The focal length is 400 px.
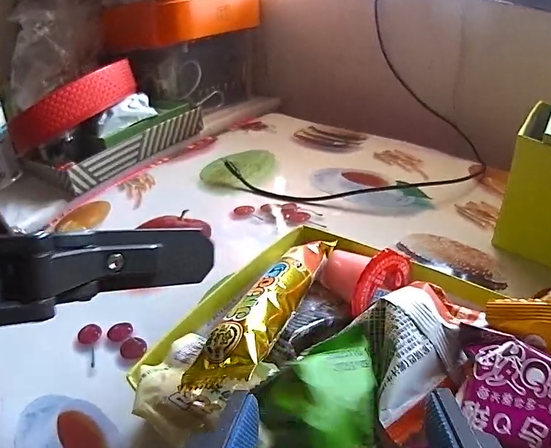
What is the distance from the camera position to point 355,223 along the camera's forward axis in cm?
32.5

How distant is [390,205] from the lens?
34.5cm

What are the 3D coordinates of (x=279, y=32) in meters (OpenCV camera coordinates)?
(-0.004, -0.338, 0.644)

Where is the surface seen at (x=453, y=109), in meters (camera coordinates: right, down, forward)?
(0.238, -0.169, 0.500)

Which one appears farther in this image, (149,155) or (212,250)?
(149,155)

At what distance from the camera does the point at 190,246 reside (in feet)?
0.443

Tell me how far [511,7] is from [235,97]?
1.555ft

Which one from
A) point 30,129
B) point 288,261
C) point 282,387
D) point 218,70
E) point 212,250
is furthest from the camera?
point 218,70

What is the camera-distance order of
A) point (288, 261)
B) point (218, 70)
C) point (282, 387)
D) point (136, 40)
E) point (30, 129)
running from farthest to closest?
1. point (218, 70)
2. point (136, 40)
3. point (30, 129)
4. point (288, 261)
5. point (282, 387)

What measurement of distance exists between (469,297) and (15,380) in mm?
302

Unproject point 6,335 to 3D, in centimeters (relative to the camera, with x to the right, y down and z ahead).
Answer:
(-21.8, 7.4, 25.6)

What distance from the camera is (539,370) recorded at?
0.101 meters

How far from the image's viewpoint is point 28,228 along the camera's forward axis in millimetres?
417

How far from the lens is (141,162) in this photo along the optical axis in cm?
52.2

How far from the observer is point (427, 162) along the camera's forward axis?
41.8 cm

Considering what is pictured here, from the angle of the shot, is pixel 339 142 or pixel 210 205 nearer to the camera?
pixel 210 205

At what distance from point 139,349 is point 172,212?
0.163 meters

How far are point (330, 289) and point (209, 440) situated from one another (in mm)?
147

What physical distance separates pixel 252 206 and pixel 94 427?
0.231 metres

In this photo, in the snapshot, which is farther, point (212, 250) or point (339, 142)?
point (339, 142)

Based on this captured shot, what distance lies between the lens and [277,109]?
709 mm

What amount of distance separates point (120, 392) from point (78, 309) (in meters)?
0.094

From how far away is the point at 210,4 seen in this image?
54.1 cm
